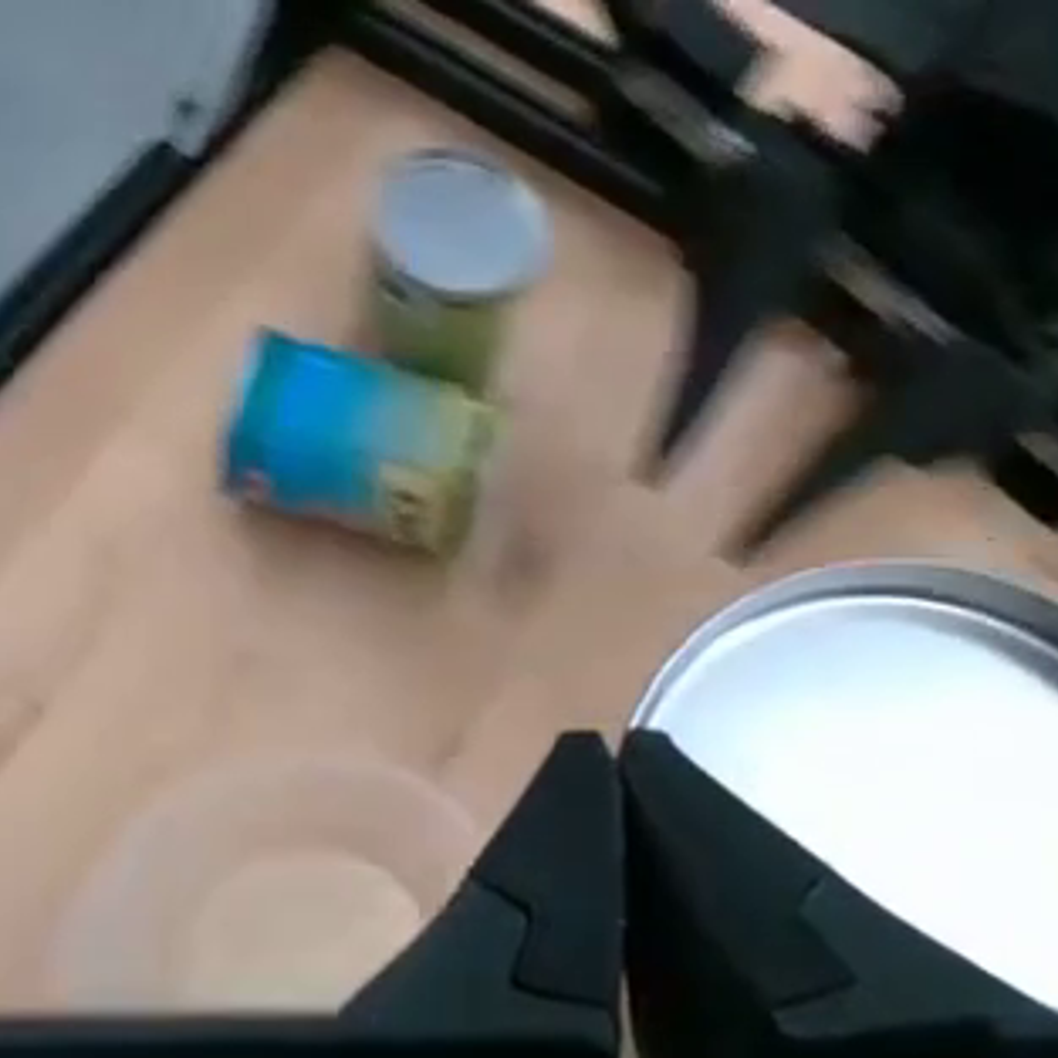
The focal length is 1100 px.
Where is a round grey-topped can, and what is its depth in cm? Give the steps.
Location: (458, 218)
Opposite edges: (416, 368), (486, 160)
Span in pixels = √((486 - 416)² + (368 - 160)²) = 219 px
Actual span ≈ 8.2 cm
Distance = focal length · actual span / span in pixels = 1100 · 8.2 / 219 = 41.2 cm
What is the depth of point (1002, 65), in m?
0.254
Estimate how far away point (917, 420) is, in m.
0.275
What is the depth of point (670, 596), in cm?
47.7
